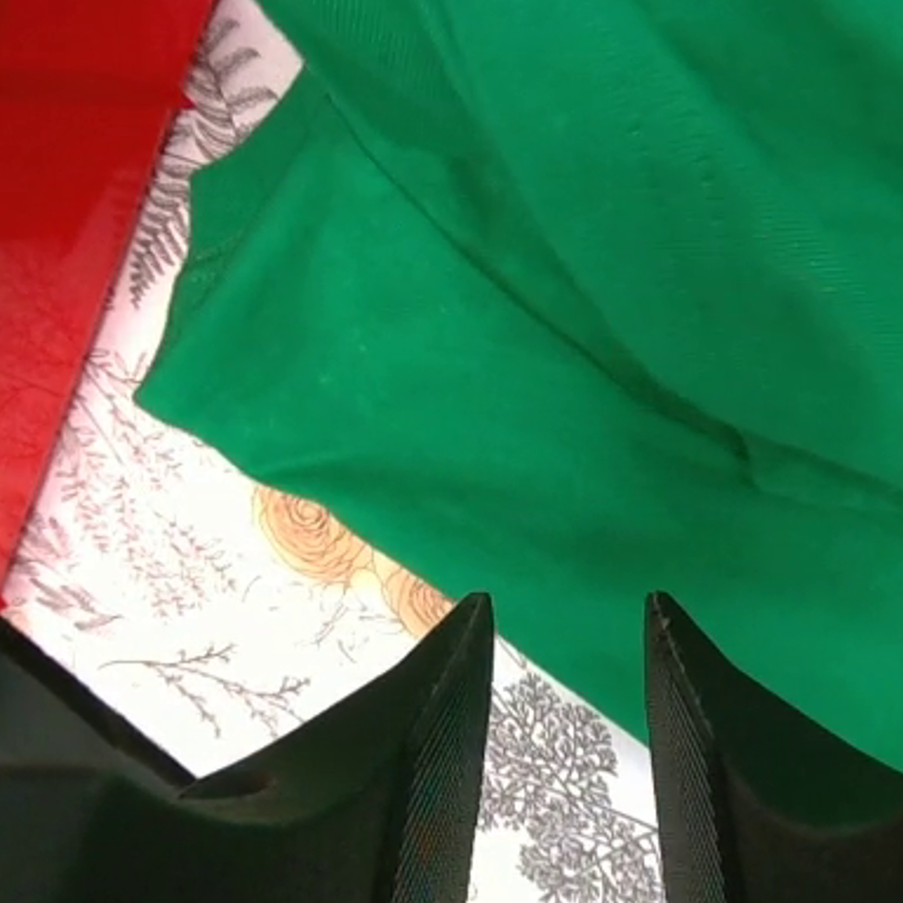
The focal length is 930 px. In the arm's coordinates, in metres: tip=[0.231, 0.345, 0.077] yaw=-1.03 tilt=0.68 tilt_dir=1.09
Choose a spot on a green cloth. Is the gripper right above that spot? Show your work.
Green cloth: pixel (838, 283)
Spot straight below the gripper: (667, 517)
Error right in the image ≈ 0.032 m
Error up in the image ≈ 0.050 m
Image right, in the arm's axes = (cos(yaw), sin(yaw)) = (cos(-1.03), sin(-1.03)) = (0.515, -0.857)
Image up, in the arm's axes = (-sin(yaw), cos(yaw)) = (0.857, 0.515)
Move = error right × image right + error up × image up = 0.032 × (0.515, -0.857) + 0.050 × (0.857, 0.515) = (0.059, -0.002) m
New position = tip + move = (0.231, 0.345) + (0.059, -0.002) = (0.290, 0.343) m
Length of the move = √(0.059² + (-0.002)²) = 0.059 m
Lined up (within 0.02 m)? 0.059 ≥ 0.02, so no
